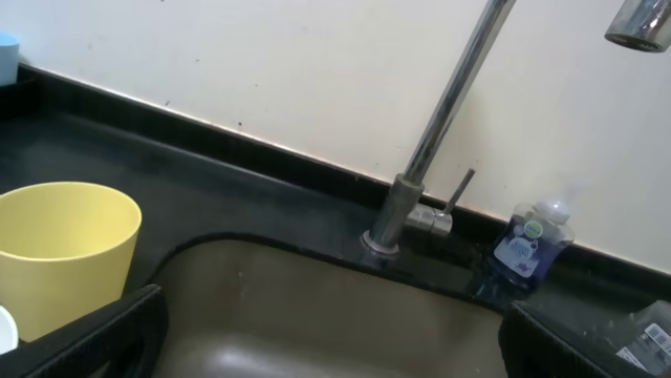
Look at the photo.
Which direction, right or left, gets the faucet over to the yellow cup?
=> left
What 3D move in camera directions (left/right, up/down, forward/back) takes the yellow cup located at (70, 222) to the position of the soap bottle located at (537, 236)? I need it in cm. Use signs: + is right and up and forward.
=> [44.7, -3.6, 19.4]
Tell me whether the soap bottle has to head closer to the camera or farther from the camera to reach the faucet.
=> closer
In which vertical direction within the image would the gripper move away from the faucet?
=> down
